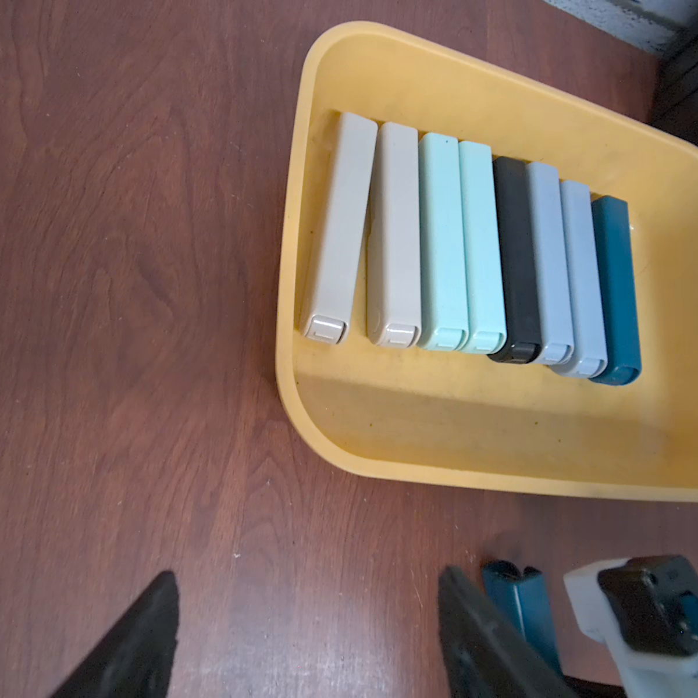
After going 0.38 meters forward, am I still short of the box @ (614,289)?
no
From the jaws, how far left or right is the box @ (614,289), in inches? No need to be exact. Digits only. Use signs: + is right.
9
